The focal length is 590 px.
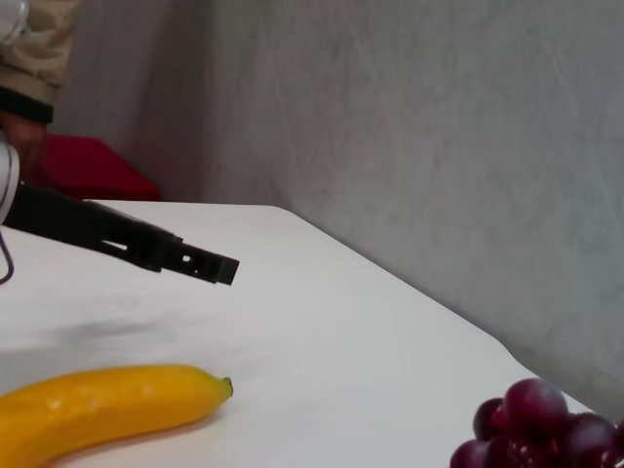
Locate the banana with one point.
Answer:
[102,404]

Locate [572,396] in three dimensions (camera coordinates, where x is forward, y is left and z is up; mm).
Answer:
(623, -266, -168)

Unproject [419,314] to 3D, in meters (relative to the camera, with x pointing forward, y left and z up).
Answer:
(0.679, -0.116, -0.091)

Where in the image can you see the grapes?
(536, 429)

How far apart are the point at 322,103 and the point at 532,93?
0.332m

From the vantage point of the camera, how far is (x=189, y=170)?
1157 mm

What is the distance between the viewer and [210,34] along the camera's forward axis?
3.469 ft

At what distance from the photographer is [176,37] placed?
1.135 meters

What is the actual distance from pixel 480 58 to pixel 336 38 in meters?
0.241

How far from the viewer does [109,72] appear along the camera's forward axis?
1349 mm

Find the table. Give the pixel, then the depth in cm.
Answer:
(322, 341), 55.0 cm

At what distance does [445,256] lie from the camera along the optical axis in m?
0.725

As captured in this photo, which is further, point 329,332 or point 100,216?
point 329,332

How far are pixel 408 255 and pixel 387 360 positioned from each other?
243 millimetres

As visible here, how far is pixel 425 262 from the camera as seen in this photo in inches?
29.47

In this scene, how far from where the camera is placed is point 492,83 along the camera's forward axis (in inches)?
25.87

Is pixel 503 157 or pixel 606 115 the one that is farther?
pixel 503 157

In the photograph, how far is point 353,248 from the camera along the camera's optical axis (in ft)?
2.773

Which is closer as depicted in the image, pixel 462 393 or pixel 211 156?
pixel 462 393

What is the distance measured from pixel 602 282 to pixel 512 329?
117mm
